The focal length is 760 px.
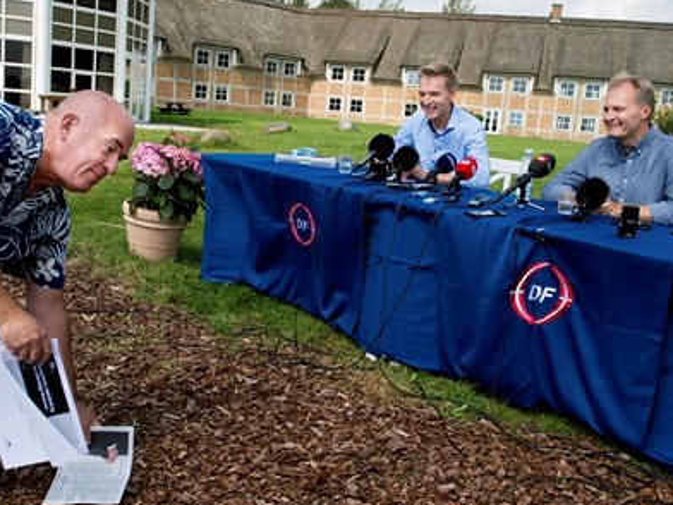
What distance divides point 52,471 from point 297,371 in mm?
1463

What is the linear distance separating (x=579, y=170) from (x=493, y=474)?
2158 mm

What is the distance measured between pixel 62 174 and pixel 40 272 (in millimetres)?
481

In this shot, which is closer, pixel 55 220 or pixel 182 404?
pixel 55 220

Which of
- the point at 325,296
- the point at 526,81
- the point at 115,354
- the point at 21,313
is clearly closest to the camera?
the point at 21,313

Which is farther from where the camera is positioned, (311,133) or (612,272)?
(311,133)

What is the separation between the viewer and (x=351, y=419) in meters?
3.38

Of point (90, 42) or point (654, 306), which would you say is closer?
point (654, 306)

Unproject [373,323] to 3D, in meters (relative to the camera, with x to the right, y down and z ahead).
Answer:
(0.21, 0.40, 4.31)

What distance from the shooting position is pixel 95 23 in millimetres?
19524

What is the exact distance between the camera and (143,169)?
219 inches

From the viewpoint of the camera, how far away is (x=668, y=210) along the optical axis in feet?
12.9

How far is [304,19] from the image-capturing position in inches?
2013

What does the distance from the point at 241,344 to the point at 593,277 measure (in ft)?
6.56

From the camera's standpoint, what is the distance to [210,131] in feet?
49.3

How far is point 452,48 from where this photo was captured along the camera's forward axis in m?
46.9

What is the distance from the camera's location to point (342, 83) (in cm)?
4867

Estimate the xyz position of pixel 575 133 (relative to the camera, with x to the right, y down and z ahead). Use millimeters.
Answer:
(14416, -7185, 45911)

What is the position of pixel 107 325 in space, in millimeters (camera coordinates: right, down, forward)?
(-1352, 430, 4465)

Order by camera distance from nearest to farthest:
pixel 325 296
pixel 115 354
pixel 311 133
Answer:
1. pixel 115 354
2. pixel 325 296
3. pixel 311 133

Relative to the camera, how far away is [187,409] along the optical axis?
337cm

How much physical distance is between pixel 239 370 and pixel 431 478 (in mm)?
1323

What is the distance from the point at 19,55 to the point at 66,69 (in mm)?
1149
